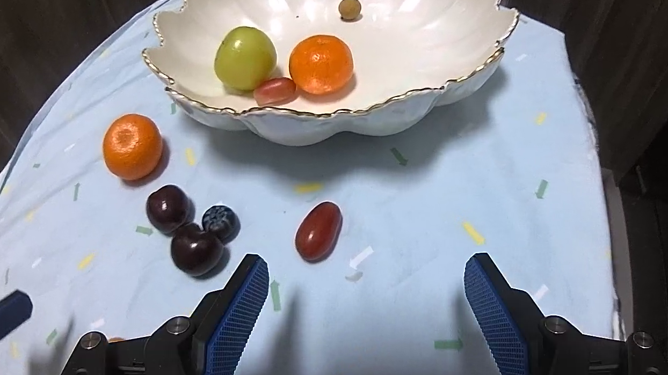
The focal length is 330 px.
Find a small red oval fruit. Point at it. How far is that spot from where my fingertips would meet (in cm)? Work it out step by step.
Where the fingertips would meet: pixel (368, 261), depth ≈ 12.9 cm
Small red oval fruit: pixel (275, 90), depth ≈ 22.2 cm
Ahead = object depth − fingertip depth = 22.2 − 12.9 = 9.3 cm
Right of the fingertips ≈ -6.4 cm
Down from the fingertips ≈ -9.2 cm
Straight-line distance = √(ahead² + right² + down²) = √(9.3² + (-6.4)² + (-9.2)²) = 14.6 cm
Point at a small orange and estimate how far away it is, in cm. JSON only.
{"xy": [320, 64], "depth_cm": 21.1}
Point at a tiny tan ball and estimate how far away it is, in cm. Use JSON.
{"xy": [349, 8], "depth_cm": 28.7}
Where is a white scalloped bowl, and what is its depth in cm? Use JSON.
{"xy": [415, 117], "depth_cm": 16.3}
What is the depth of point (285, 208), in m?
0.188
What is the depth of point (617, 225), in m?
0.608
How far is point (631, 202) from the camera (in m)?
0.567
